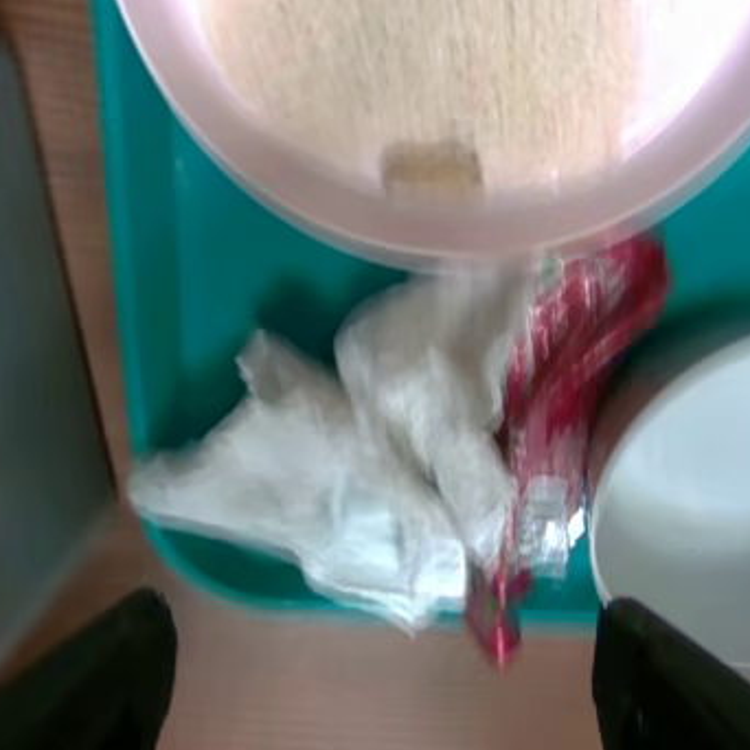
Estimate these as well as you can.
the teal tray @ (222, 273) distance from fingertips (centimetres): 15.5
